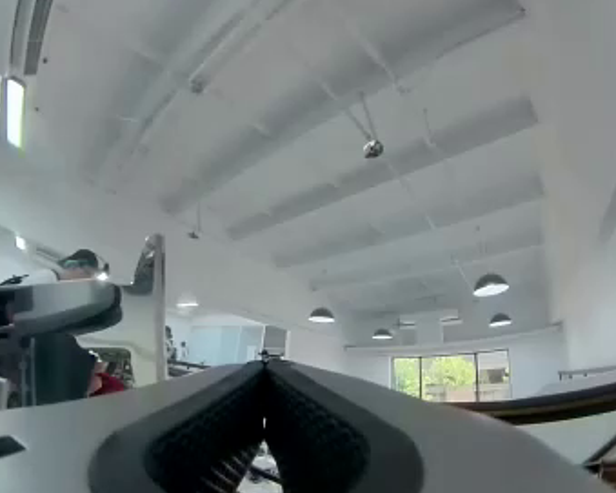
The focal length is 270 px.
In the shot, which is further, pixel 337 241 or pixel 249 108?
pixel 337 241

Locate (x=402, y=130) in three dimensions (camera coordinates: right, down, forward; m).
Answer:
(1.120, -1.321, 2.976)

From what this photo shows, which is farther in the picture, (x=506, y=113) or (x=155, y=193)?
(x=155, y=193)

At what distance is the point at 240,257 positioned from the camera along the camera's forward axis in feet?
16.72

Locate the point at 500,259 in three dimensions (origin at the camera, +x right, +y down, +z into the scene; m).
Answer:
(3.622, 0.293, 4.750)

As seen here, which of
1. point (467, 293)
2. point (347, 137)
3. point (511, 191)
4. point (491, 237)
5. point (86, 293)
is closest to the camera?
point (86, 293)

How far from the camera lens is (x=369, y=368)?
6.19 metres

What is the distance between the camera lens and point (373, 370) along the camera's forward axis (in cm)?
616.0

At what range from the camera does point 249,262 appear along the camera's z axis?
5220mm

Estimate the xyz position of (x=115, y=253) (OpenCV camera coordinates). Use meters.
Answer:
(-2.954, 0.166, 3.643)

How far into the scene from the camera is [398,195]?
3.87 metres

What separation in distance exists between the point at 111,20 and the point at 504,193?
5.23 metres

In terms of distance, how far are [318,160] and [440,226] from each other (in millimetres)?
2276

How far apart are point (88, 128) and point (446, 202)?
4.99m

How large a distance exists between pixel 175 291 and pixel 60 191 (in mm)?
2430

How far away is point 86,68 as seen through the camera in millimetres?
1826

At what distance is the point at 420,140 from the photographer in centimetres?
310.4

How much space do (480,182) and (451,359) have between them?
13.960 ft

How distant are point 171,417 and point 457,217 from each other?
15.538 feet

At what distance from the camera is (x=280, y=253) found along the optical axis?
5.35 metres

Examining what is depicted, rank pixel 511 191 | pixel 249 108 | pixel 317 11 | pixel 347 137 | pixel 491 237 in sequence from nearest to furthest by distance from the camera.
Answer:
1. pixel 317 11
2. pixel 249 108
3. pixel 347 137
4. pixel 511 191
5. pixel 491 237

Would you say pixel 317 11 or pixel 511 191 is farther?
pixel 511 191

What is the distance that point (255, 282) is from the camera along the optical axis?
17.243 ft
